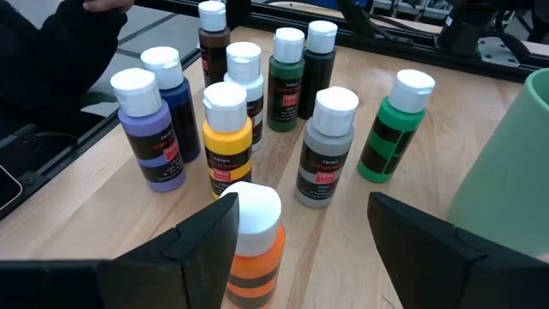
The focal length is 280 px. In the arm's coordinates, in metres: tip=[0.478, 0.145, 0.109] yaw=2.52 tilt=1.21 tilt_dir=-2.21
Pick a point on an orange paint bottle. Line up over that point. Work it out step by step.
Orange paint bottle: pixel (253, 245)
Where the gripper would land: (285, 307)
Offset right in the image ≈ -0.020 m
Offset up in the image ≈ -0.007 m (measured parallel to the ground, though from here the point appears above the landing spot)
Image right, in the arm's axes = (cos(yaw), sin(yaw)) = (cos(2.52), sin(2.52)) = (-0.813, 0.582)
Image up, in the arm's axes = (-sin(yaw), cos(yaw)) = (-0.582, -0.813)
Move = offset right · image right + offset up · image up = -0.020 · (-0.813, 0.582) + (-0.007) · (-0.582, -0.813) = (0.020, -0.006) m
Target = tip + move = (0.478, 0.145) + (0.020, -0.006) = (0.498, 0.139) m
Length of the move = √(0.020² + (-0.006)²) = 0.021 m
Lined up before the move (within 0.02 m)? 0.021 ≥ 0.02, so no
